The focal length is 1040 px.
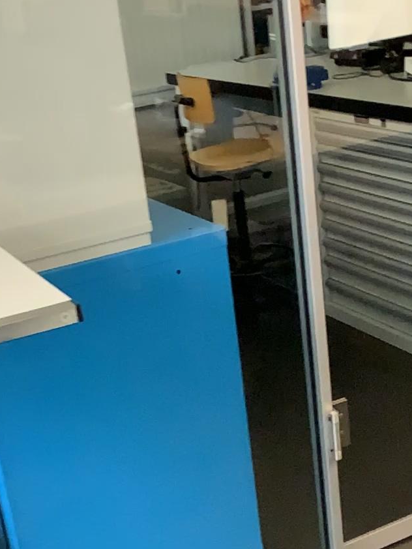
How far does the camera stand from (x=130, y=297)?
2170 mm

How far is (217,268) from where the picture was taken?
7.48 ft

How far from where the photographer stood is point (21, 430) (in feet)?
6.98

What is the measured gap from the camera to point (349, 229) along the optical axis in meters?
3.87

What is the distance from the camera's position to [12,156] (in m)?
1.99

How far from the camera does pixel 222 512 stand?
94.8 inches

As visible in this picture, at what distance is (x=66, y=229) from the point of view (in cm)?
207

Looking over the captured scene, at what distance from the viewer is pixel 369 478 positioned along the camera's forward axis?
291 cm

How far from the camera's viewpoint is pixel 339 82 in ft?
12.3

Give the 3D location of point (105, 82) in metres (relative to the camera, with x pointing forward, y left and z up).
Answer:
(2.03, 0.19, 0.37)
